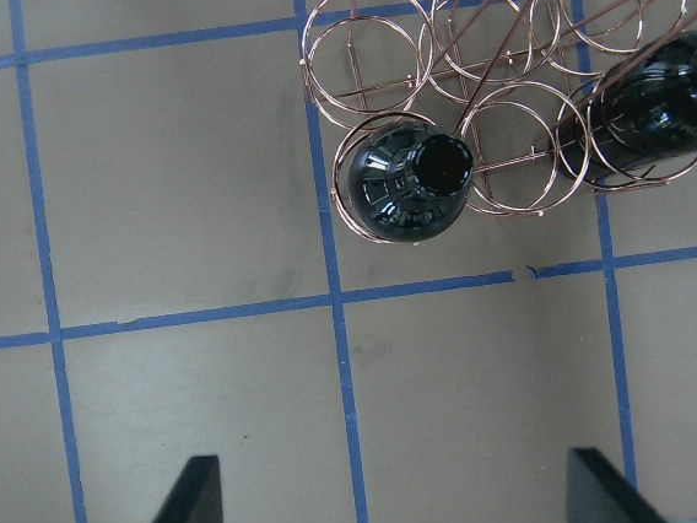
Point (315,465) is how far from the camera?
50.0 centimetres
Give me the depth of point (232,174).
48.9 centimetres
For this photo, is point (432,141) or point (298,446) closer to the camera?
point (432,141)
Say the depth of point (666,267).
49.3 centimetres
